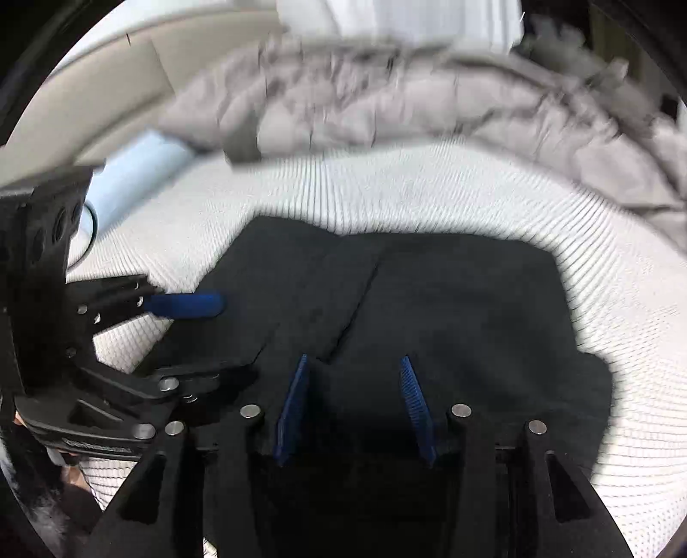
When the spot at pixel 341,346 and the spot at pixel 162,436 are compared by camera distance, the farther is the spot at pixel 341,346.
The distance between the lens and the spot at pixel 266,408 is seventy-eight millimetres.
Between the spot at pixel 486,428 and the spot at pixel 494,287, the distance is one hundred eleven millimetres.
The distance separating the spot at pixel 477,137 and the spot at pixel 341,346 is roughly four hundred thirty-four millimetres.
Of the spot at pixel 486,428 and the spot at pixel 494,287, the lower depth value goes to the spot at pixel 486,428.
